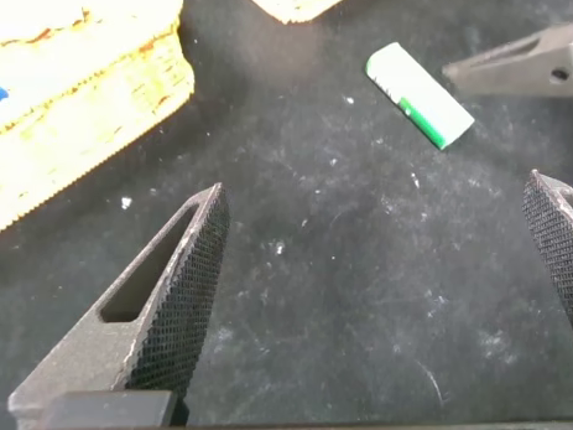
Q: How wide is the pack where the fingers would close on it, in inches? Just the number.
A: 1.3
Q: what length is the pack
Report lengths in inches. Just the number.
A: 3.4
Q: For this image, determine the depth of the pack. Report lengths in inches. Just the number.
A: 10.9
